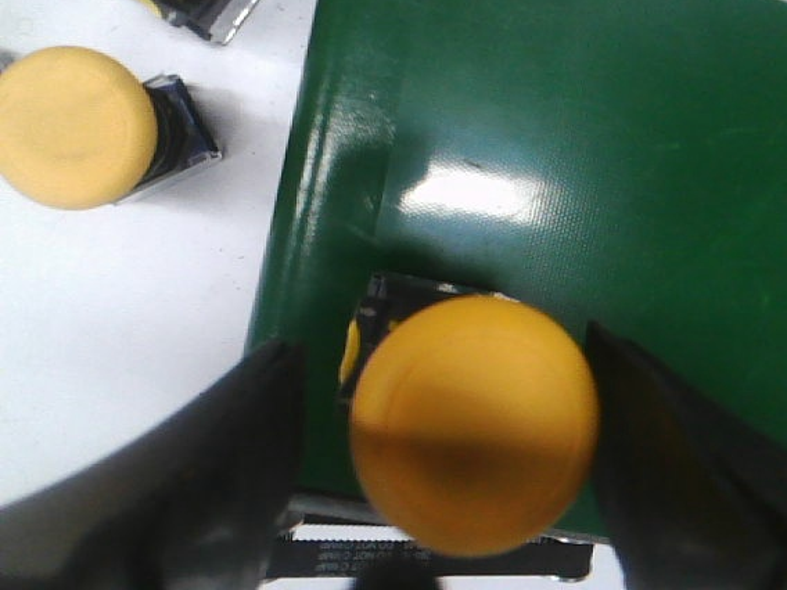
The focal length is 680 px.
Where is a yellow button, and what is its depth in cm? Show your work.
Position in the image: (78, 125)
Edge pixels: (78, 47), (78, 208)
Apparent size = 208 - 47 = 161 px
Real size: about 3.8 cm
Depth = focal length * real size / apparent size = 680 * 3.8 / 161 = 16.0 cm
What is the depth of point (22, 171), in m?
0.160
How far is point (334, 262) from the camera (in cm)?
17.3
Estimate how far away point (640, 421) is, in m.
0.103
